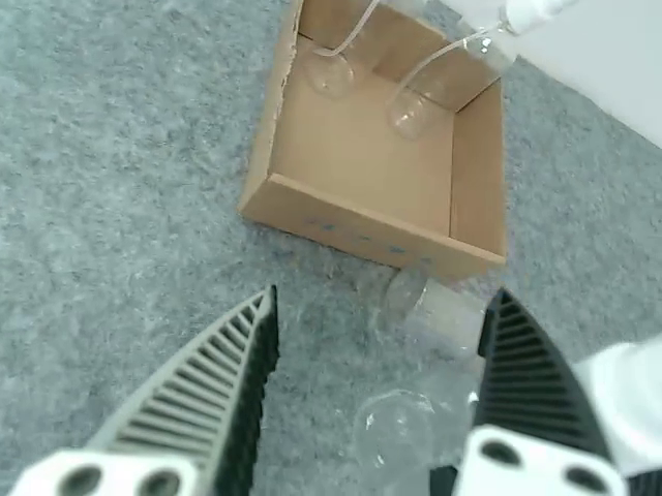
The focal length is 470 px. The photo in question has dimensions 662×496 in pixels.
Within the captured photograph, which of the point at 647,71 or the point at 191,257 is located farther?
the point at 647,71

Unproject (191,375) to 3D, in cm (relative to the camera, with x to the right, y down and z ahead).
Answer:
(-2.8, 2.5, 9.6)

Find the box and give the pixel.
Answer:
(310, 206)

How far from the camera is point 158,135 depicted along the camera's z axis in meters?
0.257

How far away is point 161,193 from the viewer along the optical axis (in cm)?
24.4

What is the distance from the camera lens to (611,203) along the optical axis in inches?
16.78

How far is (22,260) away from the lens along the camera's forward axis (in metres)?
0.210

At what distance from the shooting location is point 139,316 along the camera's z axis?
0.219 metres

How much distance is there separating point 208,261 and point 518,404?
0.608 feet

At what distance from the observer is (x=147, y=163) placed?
0.248 meters

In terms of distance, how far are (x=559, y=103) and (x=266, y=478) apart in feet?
1.341

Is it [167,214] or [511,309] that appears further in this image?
[167,214]

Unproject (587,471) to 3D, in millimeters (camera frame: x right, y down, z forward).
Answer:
(38, 33, 70)

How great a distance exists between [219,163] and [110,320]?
0.104 m

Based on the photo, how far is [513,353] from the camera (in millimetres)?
96

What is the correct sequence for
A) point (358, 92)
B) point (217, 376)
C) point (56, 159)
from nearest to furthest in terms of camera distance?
point (217, 376) → point (56, 159) → point (358, 92)

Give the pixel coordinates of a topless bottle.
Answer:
(435, 310)

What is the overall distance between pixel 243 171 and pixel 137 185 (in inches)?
2.31

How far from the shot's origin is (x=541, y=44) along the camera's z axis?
18.02 inches
